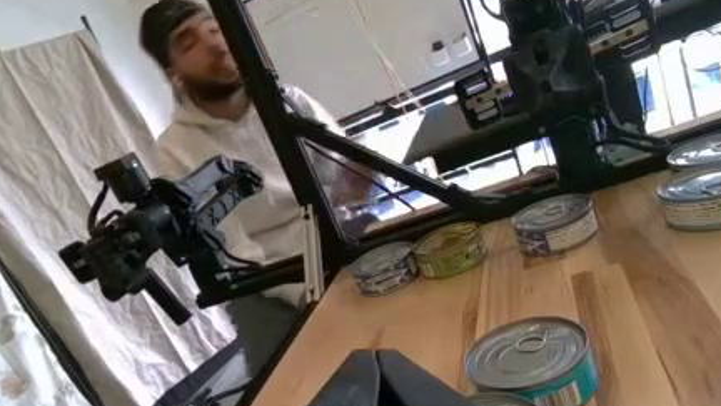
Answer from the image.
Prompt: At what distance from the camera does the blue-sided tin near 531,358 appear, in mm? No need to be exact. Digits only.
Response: 365

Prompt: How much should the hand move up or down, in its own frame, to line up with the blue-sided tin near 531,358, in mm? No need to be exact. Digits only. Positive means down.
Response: 123

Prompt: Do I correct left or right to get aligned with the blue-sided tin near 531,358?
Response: right

